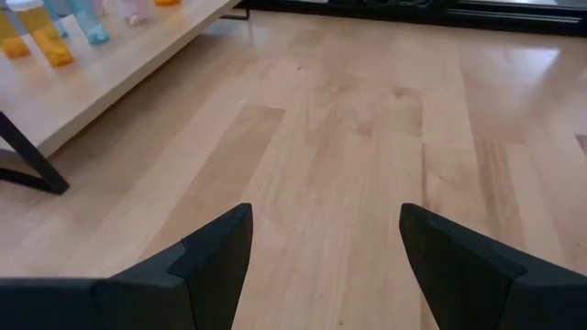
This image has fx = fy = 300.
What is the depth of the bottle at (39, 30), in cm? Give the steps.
Physical span ≈ 2.4 cm
Edges: (32, 36), (52, 22)
Apparent span = √((52 - 32)² + (36 - 22)²) = 24 px
Depth = focal length · physical span / apparent span = 300 · 2.4 / 24 = 30.0 cm
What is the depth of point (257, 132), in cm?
29.6
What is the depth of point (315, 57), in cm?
40.5
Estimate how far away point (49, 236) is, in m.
0.217
